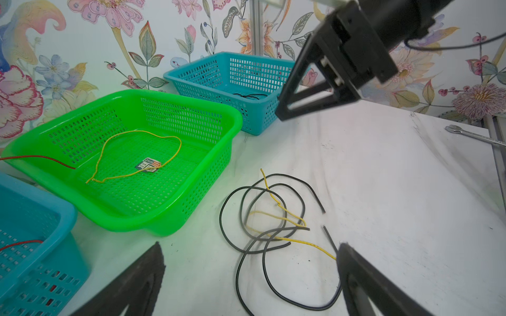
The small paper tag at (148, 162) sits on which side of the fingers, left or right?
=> Left
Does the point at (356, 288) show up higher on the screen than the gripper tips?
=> No
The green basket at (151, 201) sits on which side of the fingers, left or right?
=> Left
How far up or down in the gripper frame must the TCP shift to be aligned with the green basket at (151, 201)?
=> Down by 12.4 centimeters
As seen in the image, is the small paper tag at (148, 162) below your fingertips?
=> No
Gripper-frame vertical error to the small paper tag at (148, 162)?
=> Down by 10.2 centimeters
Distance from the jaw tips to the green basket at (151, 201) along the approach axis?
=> 18.3 centimeters
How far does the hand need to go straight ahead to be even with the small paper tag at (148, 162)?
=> 27.3 centimeters
